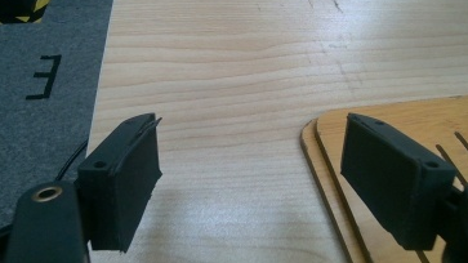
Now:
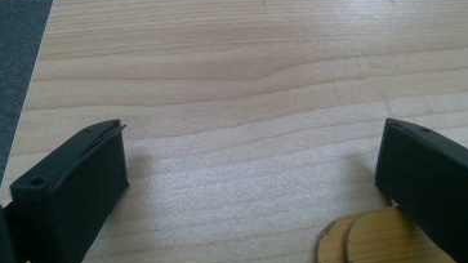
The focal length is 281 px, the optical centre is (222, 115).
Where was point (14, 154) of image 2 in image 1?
[100, 86]
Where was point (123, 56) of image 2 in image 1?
[167, 34]
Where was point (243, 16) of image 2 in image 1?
[246, 15]
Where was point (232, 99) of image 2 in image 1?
[243, 61]
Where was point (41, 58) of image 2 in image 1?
[110, 34]
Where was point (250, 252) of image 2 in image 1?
[261, 138]
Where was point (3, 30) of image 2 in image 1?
out of view
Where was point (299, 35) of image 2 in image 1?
[283, 27]
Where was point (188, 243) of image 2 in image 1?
[222, 134]
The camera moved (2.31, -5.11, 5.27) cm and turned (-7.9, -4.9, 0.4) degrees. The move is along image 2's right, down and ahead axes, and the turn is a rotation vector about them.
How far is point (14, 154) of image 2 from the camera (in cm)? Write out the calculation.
In image 1: (100, 86)
Lens distortion: small
Corrected for the turn = (100, 86) rotated by (7.9, 4.9, -0.4) degrees = (125, 48)
Shift in x = 125 − 14 = 111 px
Pixels from centre = 125 − 222 = -97 px
Depth = (focal length × move right − pixels from centre × move ahead) / shift = (281 × 2.31 − (-97) × 5.27) / 111 = (649.11 − (-511.19)) / 111 = 1160.3 / 111 = 10.5 cm
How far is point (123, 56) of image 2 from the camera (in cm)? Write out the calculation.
In image 1: (167, 34)
Lens distortion: small
Corrected for the turn = (167, 34) rotated by (7.9, 4.9, -0.4) degrees = (189, -8)
Shift in x = 189 − 123 = 66 px
Pixels from centre = 189 − 222 = -33 px
Depth = (focal length × move right − pixels from centre × move ahead) / shift = (281 × 2.31 − (-33) × 5.27) / 66 = (649.11 − (-173.91)) / 66 = 823.02 / 66 = 12.5 cm
